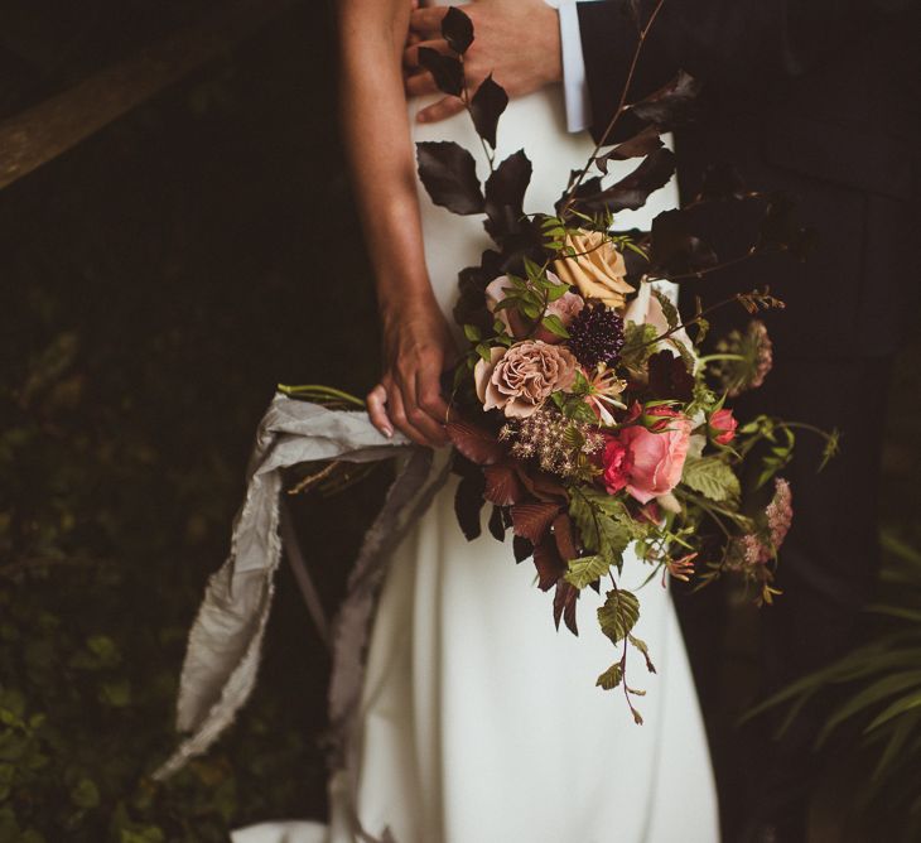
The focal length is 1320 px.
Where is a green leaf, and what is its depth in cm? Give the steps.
Location: (599, 529)
Edges: (572, 496), (622, 563)
Apparent size = √((622 − 572)² + (563 − 496)²) = 84 px
True size ≈ 6.5 cm
Depth = focal length × true size / apparent size = 1320 × 6.5 / 84 = 102.1 cm
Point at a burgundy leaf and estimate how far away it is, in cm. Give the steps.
Location: (632, 186)
Edges: (580, 210), (674, 162)
Apparent size = √((674 − 580)² + (210 − 162)²) = 106 px
True size ≈ 8.5 cm
Depth = focal length × true size / apparent size = 1320 × 8.5 / 106 = 105.8 cm
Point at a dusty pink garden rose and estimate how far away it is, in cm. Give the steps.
Location: (524, 376)
Edges: (477, 393), (575, 360)
Apparent size = √((575 − 477)² + (393 − 360)²) = 103 px
True size ≈ 7.9 cm
Depth = focal length × true size / apparent size = 1320 × 7.9 / 103 = 101.2 cm
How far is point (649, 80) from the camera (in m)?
1.164
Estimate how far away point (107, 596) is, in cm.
151.7
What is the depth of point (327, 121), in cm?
160.0
